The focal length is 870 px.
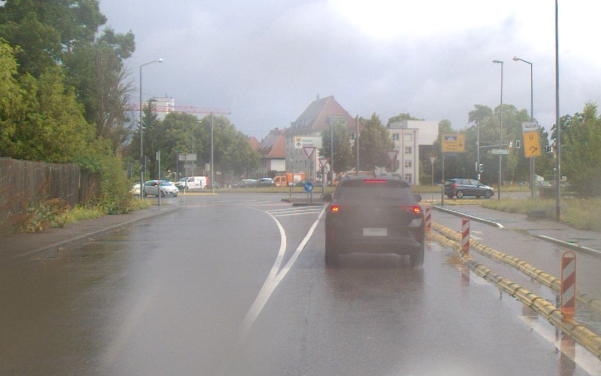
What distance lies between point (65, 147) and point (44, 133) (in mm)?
1458

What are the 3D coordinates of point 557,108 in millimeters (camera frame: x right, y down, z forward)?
(9088, -2696, 30321)

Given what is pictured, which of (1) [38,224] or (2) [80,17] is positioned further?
(2) [80,17]

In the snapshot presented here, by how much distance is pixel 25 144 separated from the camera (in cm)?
4049

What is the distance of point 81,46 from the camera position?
5117cm

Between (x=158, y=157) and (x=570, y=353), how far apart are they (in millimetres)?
52433

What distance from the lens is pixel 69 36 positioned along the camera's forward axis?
48019mm

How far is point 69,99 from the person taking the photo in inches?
1617

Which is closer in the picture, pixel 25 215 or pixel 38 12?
pixel 25 215

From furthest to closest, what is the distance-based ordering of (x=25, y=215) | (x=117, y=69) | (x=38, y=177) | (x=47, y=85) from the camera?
(x=117, y=69) > (x=47, y=85) > (x=38, y=177) > (x=25, y=215)

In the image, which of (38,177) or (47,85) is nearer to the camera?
(38,177)

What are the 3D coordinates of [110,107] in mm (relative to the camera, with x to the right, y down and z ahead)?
(-10176, -4133, 48047)

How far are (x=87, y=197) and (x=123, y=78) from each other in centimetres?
1338

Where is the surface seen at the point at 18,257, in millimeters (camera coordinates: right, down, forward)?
(-5569, 1316, 17855)

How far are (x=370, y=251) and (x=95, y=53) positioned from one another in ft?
129

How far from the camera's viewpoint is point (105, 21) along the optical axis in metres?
53.1

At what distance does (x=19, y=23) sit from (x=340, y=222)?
3501 cm

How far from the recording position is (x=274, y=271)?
1481cm

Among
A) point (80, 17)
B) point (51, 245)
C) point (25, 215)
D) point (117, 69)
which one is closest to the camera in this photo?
point (51, 245)

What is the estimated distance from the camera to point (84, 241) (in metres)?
24.0

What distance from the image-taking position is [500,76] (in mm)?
32225

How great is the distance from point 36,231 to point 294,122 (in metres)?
31.8

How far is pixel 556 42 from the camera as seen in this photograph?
30.2 m
